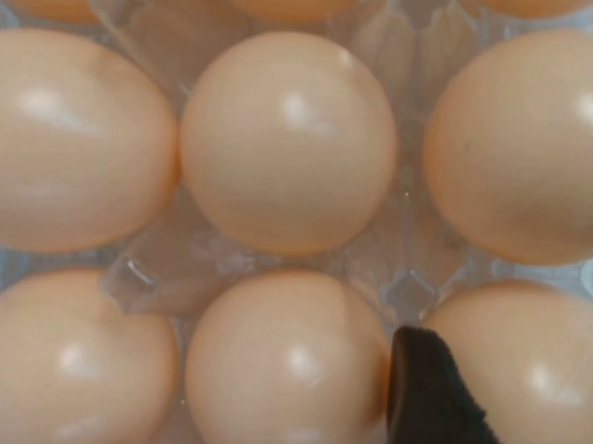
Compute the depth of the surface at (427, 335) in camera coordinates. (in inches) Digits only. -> 4.3
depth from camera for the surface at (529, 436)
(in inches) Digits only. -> 4.4
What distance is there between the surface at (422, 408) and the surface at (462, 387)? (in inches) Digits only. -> 0.4
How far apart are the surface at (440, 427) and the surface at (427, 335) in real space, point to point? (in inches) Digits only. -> 1.3
